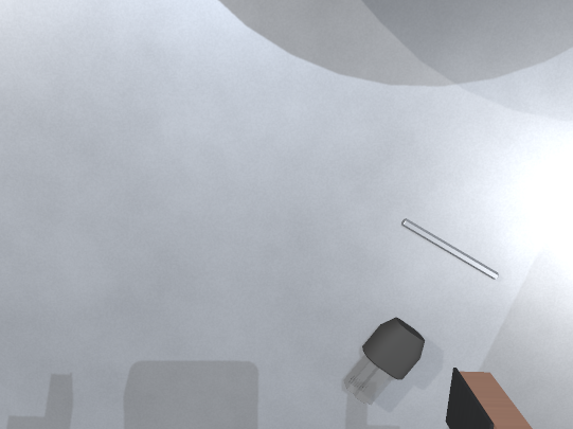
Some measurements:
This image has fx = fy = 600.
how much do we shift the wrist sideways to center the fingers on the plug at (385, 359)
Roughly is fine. Right by 58 mm.
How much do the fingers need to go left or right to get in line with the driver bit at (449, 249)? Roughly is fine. Right by 83 mm.
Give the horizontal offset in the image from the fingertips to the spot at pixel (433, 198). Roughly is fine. Right by 76 mm.
